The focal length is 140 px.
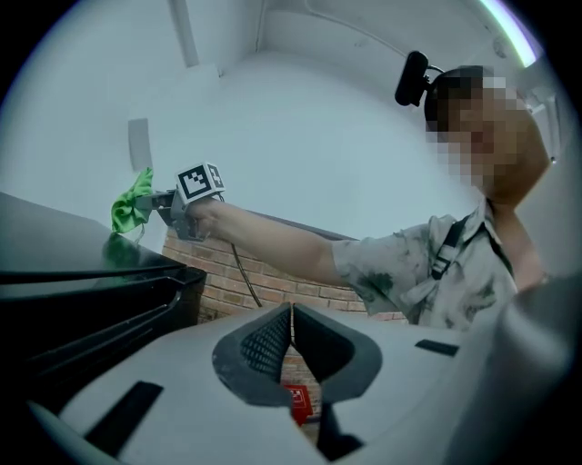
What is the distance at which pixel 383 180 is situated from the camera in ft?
2.187

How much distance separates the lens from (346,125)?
0.673m

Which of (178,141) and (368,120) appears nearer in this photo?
(178,141)

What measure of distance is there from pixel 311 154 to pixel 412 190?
2.401ft

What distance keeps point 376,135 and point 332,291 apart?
3.350 feet

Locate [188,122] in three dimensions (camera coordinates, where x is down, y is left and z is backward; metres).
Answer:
(-0.580, 0.531, -0.500)

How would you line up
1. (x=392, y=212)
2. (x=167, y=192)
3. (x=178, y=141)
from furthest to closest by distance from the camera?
(x=392, y=212)
(x=178, y=141)
(x=167, y=192)

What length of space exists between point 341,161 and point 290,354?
1.047 m

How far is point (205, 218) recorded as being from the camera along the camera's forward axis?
26.1cm

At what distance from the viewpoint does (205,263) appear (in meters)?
0.588

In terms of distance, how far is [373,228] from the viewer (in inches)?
24.21

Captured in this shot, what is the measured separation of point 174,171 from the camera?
18.34 inches

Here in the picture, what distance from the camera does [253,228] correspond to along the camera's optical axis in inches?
10.43

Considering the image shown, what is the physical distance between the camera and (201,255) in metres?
0.589

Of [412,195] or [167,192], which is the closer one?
[167,192]

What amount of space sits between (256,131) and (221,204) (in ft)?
1.725

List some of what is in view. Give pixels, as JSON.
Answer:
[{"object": "distant cloth", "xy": [133, 202]}]

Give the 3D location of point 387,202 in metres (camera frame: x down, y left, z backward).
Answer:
(-0.169, -0.534, -0.654)
